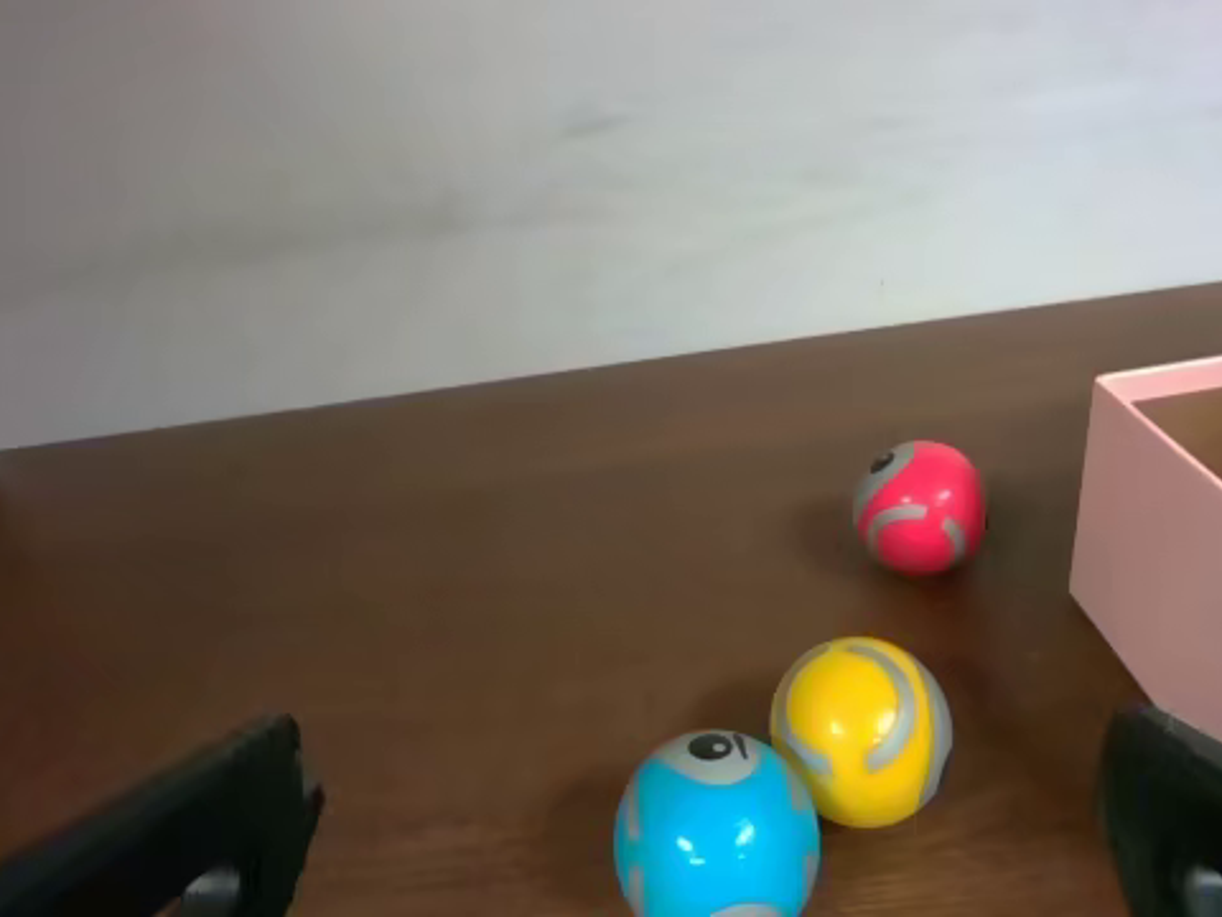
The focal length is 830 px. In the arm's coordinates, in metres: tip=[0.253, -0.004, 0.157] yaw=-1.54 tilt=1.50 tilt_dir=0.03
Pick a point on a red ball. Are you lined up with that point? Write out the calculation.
Red ball: at (922, 505)
Where the gripper would land if it went straight down: below the image
Error right in the image ≈ 0.074 m
Error up in the image ≈ 0.227 m
Image right, in the arm's axes = (cos(yaw), sin(yaw)) = (cos(-1.54), sin(-1.54)) = (0.031, -1.000)
Image up, in the arm's axes = (-sin(yaw), cos(yaw)) = (1.000, 0.031)
Move = error right × image right + error up × image up = 0.074 × (0.031, -1.000) + 0.227 × (1.000, 0.031) = (0.229, -0.067) m
Target = tip + move = (0.253, -0.004) + (0.229, -0.067) = (0.482, -0.071) m
Distance to move = √(0.229² + (-0.067)²) = 0.239 m
Lined up (within 0.02 m)? 0.239 ≥ 0.02, so no
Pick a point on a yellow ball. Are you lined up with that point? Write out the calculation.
Yellow ball: at (859, 704)
Where the gripper would land if it went straight down: below the image
Error right in the image ≈ 0.031 m
Error up in the image ≈ 0.114 m
Image right, in the arm's axes = (cos(yaw), sin(yaw)) = (cos(-1.54), sin(-1.54)) = (0.031, -1.000)
Image up, in the arm's axes = (-sin(yaw), cos(yaw)) = (1.000, 0.031)
Move = error right × image right + error up × image up = 0.031 × (0.031, -1.000) + 0.114 × (1.000, 0.031) = (0.115, -0.027) m
Target = tip + move = (0.253, -0.004) + (0.115, -0.027) = (0.368, -0.031) m
Distance to move = √(0.115² + (-0.027)²) = 0.118 m
Lined up (within 0.02 m)? 0.118 ≥ 0.02, so no
